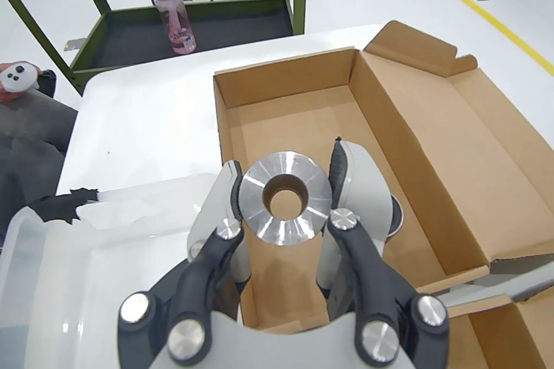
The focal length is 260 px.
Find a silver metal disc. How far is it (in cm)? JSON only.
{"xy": [293, 172], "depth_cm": 11.1}
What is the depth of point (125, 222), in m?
0.269
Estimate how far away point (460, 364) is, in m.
0.225
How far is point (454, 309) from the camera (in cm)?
19.4
